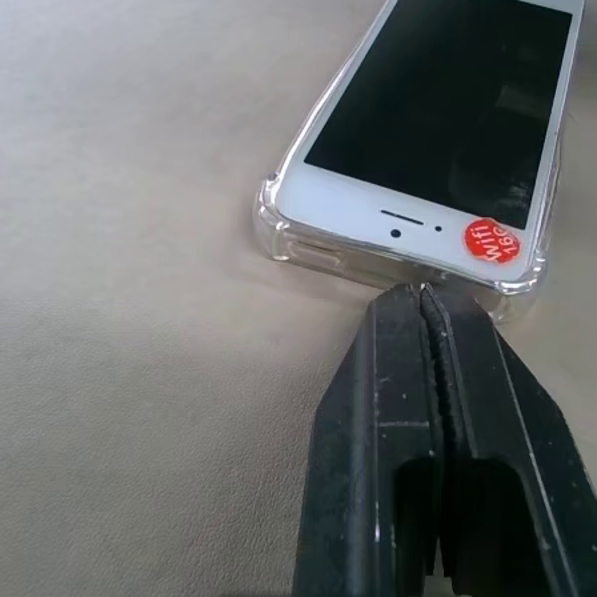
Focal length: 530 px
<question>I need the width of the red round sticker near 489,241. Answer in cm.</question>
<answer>1.2 cm</answer>
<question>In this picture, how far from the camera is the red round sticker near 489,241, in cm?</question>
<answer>10.6 cm</answer>
